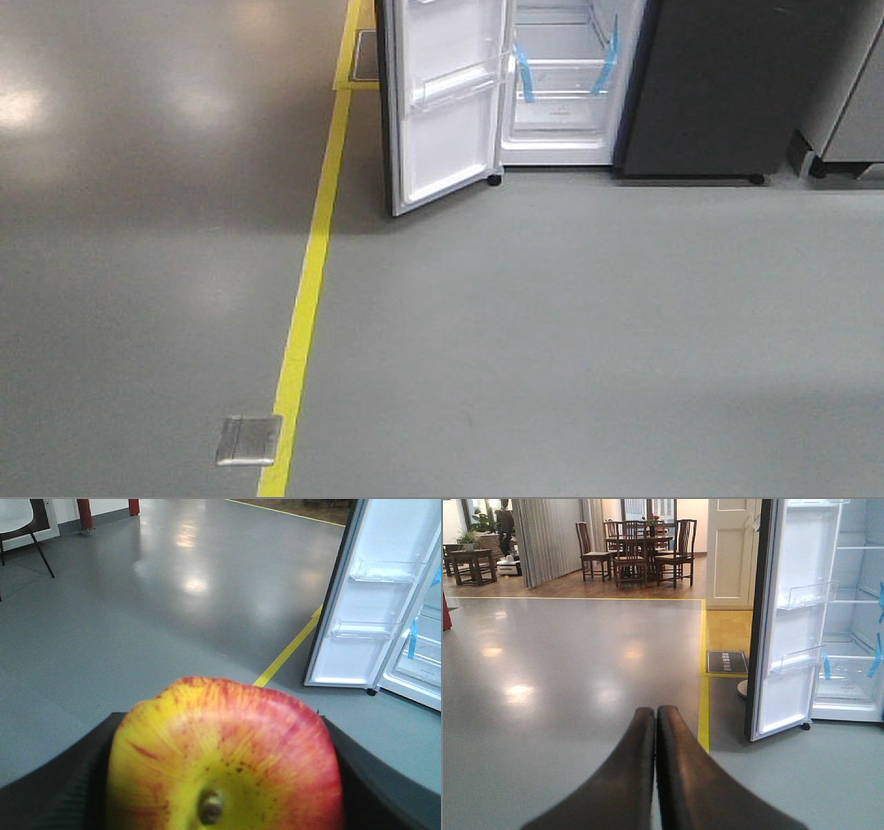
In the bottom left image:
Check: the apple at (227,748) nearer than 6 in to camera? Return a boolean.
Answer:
True
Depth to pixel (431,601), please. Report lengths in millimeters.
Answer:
About 1888 mm
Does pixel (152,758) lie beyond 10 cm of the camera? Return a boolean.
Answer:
False
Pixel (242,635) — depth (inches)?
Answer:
About 85.7 in
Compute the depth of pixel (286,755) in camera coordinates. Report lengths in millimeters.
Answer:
About 87 mm
